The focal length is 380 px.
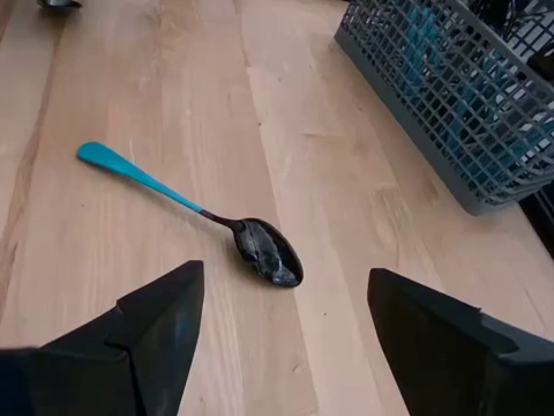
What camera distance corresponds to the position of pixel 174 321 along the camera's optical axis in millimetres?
76

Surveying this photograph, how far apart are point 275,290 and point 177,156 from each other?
13.8 cm

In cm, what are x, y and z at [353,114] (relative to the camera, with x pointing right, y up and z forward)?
(8.6, 10.5, 42.9)

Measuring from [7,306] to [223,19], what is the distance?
0.39 m

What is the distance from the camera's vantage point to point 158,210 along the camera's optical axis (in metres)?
0.28

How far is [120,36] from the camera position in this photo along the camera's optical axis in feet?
1.23

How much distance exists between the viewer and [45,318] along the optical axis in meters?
0.21

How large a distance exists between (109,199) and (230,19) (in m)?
0.30

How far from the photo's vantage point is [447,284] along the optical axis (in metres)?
0.33

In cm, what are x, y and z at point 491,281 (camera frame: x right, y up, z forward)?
(19.5, -6.7, 35.2)

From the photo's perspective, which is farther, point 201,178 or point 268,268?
point 201,178

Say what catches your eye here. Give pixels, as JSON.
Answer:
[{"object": "wire basket", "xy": [484, 110]}]

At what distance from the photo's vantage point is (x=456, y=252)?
0.36 m

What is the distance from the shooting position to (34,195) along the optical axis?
0.25 metres

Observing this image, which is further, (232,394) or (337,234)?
(337,234)

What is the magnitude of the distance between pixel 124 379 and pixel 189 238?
22.4 centimetres

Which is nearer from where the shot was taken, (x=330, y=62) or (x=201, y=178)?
(x=201, y=178)

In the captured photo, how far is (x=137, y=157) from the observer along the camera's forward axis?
0.30 meters
